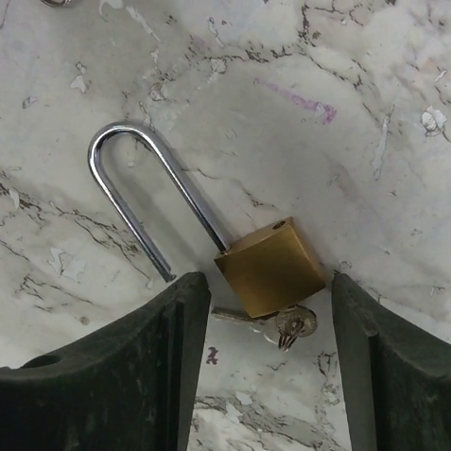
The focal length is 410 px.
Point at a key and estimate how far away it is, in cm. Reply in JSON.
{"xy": [295, 319], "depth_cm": 15.4}
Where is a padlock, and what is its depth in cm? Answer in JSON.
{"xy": [269, 267], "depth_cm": 14.0}
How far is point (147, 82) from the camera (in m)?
0.125
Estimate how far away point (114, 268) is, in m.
0.154
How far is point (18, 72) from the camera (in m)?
0.125
